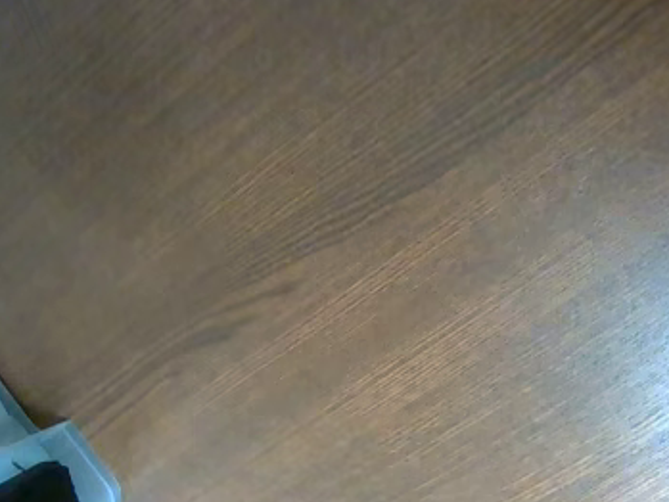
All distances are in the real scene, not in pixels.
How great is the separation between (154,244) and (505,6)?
0.25 meters

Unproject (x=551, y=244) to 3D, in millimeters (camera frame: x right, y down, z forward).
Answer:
(124, -4, 347)

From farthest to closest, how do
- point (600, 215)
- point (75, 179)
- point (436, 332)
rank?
point (75, 179) > point (436, 332) > point (600, 215)

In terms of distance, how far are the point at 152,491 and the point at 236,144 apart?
23.5 cm

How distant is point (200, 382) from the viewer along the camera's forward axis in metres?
0.40

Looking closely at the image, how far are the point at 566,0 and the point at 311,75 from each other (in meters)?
0.15

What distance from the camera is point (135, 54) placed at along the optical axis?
15.18 inches

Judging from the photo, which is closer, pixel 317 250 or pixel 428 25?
pixel 428 25

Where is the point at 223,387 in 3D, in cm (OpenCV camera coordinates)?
(-7.0, 8.7, 39.7)

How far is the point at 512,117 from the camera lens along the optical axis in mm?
345

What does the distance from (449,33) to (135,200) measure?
0.21 m

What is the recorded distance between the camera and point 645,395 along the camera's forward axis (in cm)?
34.5

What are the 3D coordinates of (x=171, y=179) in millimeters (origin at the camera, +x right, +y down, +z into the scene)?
(-99, -44, 389)

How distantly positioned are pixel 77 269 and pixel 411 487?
0.830 feet

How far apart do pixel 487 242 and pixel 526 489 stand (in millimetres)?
152

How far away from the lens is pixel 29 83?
40.1cm

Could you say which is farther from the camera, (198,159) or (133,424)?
(133,424)

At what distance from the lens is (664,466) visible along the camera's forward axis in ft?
1.14

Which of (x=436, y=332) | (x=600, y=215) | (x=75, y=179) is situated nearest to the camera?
(x=600, y=215)

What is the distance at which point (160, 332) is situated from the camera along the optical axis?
402mm

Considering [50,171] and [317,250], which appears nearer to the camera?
[317,250]

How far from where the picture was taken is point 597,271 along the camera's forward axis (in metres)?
0.34

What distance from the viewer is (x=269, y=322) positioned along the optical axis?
38.6cm
